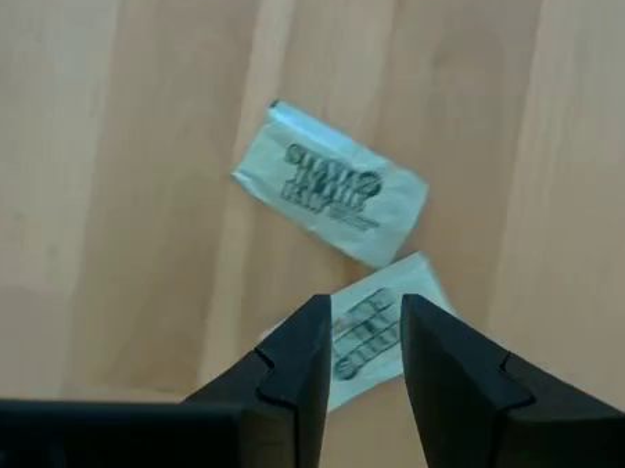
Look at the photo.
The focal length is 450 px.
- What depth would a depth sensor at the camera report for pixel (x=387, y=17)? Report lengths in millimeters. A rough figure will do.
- 152 mm.
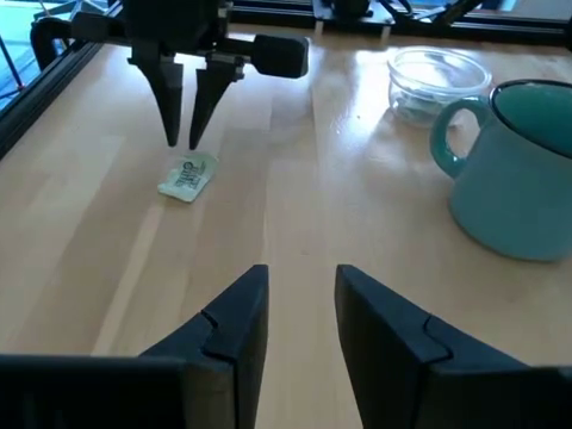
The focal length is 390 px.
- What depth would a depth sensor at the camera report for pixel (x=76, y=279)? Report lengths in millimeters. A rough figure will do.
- 249 mm.
